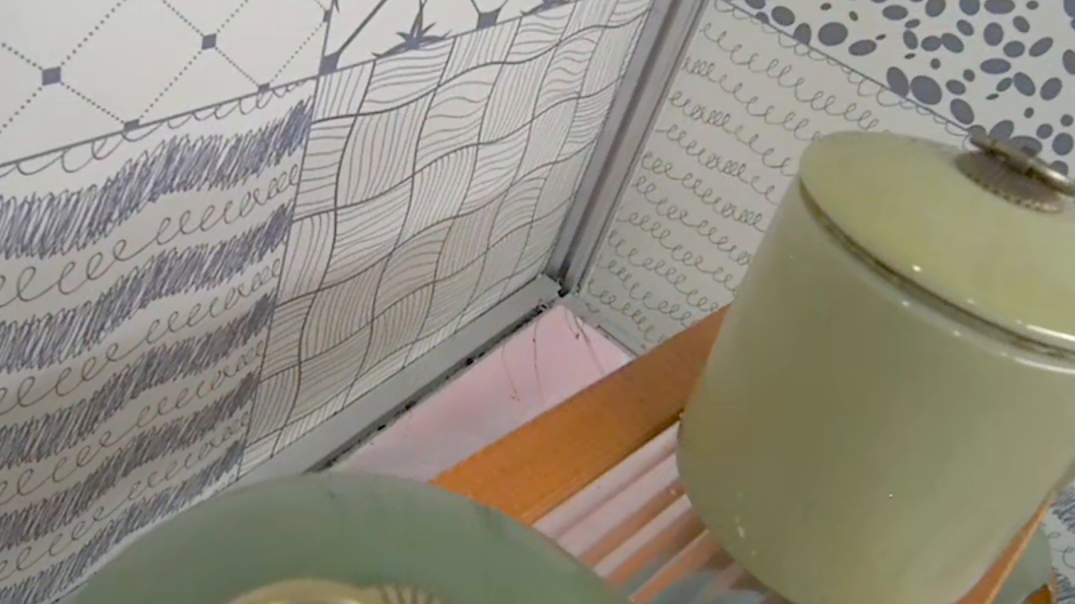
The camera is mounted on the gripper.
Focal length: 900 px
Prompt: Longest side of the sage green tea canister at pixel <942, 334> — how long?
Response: 10.7 centimeters

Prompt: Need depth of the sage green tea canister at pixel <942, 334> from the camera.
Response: 17.2 centimeters

